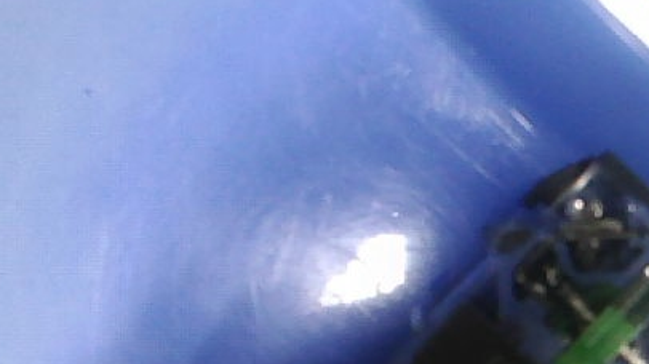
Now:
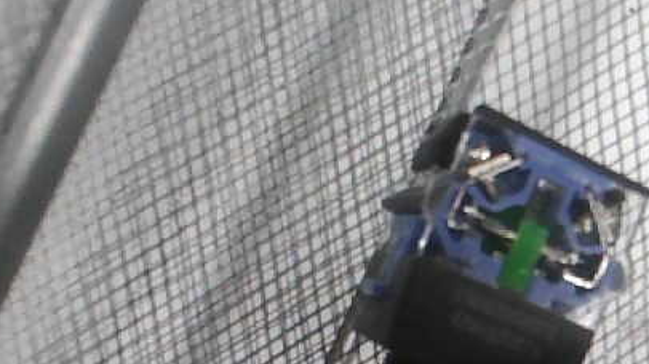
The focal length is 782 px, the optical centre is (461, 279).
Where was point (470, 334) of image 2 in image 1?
moved
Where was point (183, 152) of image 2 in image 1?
out of view
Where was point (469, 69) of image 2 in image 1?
out of view
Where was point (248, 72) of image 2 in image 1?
out of view
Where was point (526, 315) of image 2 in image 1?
moved
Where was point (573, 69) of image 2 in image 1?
out of view
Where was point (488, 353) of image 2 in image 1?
moved
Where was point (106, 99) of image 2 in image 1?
out of view
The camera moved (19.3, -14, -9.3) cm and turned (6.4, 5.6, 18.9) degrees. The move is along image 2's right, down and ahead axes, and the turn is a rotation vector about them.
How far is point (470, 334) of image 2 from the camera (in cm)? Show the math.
Match in image 1: it moved, so can't triangulate
Depth by eye ≈ 11.7 cm
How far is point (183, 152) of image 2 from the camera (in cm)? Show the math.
Match in image 1: out of view, so can't triangulate
Depth by eye ≈ 22.8 cm
